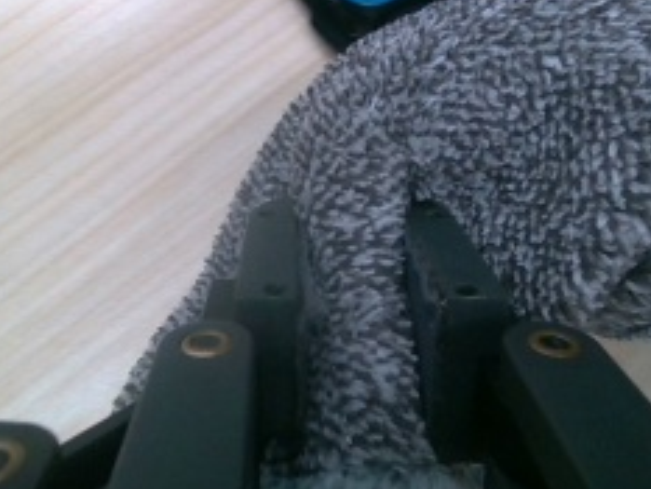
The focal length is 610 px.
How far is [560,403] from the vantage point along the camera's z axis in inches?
2.43

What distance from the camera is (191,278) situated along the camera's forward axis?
13.8 centimetres

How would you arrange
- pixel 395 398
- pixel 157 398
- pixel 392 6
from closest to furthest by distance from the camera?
1. pixel 157 398
2. pixel 395 398
3. pixel 392 6

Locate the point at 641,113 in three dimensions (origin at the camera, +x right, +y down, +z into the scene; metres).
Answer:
(0.041, -0.017, 0.081)

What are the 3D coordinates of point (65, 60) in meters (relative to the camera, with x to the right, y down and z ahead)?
(-0.069, -0.049, 0.155)

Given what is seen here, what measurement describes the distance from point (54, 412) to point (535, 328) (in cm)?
10.2

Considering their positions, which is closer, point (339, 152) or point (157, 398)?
point (157, 398)

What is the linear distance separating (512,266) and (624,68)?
1.23 inches

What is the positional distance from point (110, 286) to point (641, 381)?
0.12m

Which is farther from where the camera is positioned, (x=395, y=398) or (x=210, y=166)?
(x=210, y=166)

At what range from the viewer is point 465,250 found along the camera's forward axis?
8.2 cm

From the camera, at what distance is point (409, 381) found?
0.269 feet

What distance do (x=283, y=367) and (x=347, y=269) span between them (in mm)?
19

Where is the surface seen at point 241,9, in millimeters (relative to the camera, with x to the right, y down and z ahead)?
(-23, -65, 163)

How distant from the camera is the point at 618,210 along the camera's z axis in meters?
0.08

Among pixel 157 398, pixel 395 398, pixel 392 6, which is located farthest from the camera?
pixel 392 6

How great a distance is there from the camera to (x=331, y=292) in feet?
0.29

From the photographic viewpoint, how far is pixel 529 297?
0.09 meters

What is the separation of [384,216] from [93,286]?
79mm

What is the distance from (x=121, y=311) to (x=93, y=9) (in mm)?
86

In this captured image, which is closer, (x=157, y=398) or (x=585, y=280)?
(x=157, y=398)

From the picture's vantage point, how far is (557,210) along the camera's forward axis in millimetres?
88

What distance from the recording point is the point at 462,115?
87 mm
